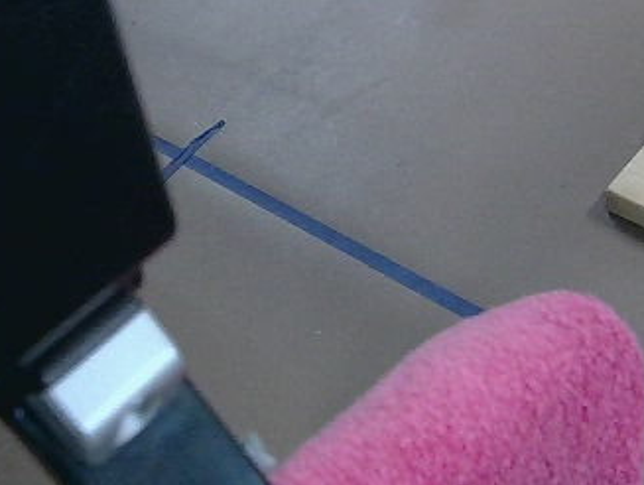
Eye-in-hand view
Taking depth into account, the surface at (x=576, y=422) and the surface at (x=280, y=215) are 0.390 metres apart.
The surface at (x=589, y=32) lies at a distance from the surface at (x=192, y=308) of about 0.306 metres.
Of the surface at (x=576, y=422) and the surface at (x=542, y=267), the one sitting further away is the surface at (x=542, y=267).
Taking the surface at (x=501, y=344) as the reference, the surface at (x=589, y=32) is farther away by 0.402 metres.
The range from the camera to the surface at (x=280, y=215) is 0.557 metres.
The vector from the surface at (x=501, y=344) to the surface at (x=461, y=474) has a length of 0.032 metres.
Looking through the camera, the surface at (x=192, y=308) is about 0.528 metres away.
